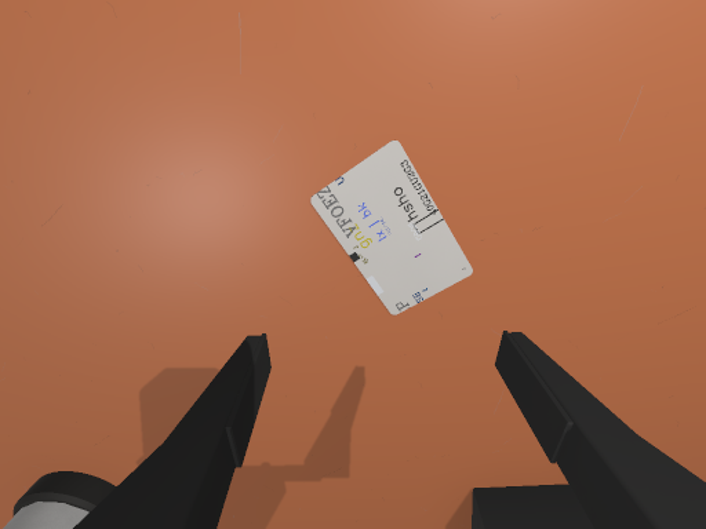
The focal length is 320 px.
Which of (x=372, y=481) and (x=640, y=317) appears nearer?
(x=640, y=317)

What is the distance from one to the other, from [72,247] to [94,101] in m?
0.084

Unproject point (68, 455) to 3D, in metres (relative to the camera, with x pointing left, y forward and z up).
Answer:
(0.230, 0.255, -0.155)

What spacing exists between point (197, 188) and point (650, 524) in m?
0.192

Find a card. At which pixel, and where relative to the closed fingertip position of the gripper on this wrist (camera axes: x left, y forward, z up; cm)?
(392, 229), offset (-1.2, 7.5, 4.5)

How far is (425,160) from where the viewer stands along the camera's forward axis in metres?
0.157

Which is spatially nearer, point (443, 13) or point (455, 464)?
point (443, 13)

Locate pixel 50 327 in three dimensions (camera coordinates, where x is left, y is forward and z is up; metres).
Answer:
(0.197, 0.205, -0.041)

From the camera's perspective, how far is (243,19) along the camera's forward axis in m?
0.137

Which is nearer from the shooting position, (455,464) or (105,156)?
(105,156)

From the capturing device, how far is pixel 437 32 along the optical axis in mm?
136

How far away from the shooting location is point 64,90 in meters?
0.150

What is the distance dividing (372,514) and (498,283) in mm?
233

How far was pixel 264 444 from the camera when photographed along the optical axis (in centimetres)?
24.2

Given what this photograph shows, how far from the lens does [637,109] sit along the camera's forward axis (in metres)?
0.145

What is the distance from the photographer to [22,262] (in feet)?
0.615

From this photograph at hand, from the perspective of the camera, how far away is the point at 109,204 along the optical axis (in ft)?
0.563

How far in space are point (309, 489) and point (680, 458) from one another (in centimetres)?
28.1
